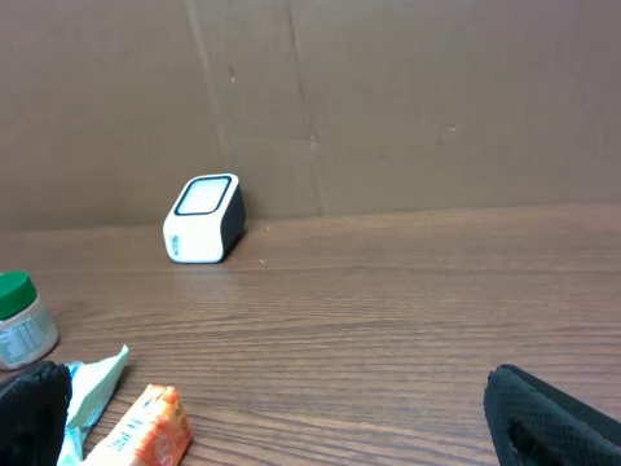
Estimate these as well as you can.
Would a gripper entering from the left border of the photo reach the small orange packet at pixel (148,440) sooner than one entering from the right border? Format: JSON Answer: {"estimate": "yes"}
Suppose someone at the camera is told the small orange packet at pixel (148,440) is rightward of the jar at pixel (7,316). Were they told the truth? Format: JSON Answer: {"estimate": "yes"}
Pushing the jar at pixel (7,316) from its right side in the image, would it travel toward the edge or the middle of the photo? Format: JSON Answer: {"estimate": "the edge"}
